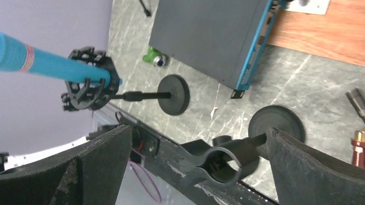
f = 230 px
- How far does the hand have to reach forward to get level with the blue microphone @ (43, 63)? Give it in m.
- 0.143 m
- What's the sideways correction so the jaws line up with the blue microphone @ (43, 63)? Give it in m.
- 0.207 m left
